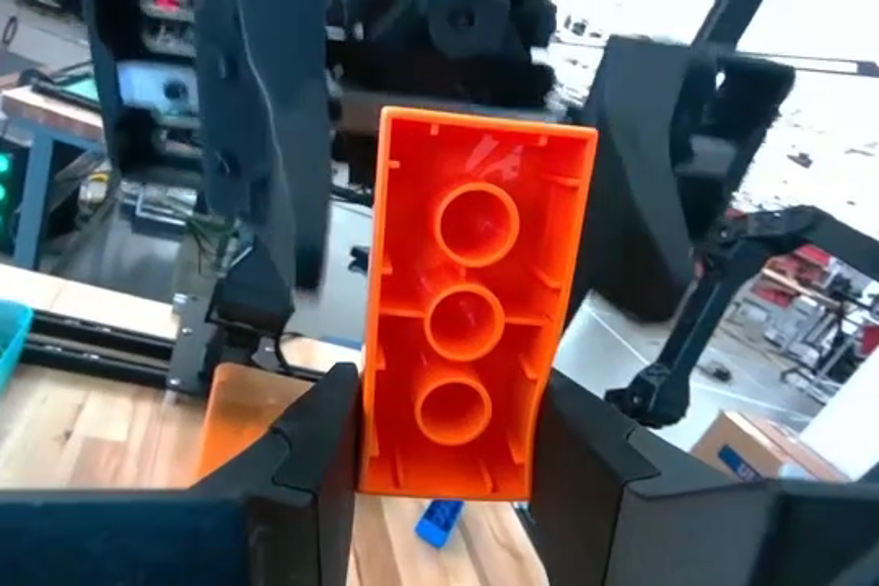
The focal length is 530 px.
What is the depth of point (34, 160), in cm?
138.6
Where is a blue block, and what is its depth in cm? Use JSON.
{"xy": [440, 518], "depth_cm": 54.3}
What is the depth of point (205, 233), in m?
2.590
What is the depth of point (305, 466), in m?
0.064
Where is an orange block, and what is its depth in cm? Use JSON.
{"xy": [482, 178], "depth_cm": 8.7}
